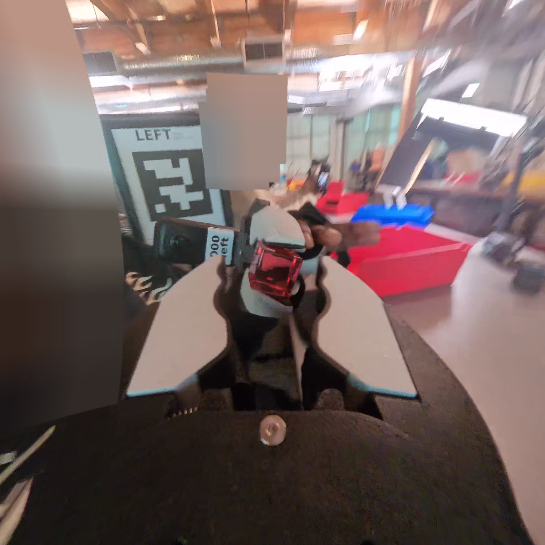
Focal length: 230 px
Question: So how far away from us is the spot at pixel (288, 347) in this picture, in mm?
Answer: 469 mm

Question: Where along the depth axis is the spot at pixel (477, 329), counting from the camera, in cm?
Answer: 41 cm

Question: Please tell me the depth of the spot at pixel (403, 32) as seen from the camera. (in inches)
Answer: 156 in

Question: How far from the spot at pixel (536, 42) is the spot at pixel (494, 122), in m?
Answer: 5.68 m

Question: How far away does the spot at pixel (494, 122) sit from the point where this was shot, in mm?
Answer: 670 mm

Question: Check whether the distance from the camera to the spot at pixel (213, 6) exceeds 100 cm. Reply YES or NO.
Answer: YES

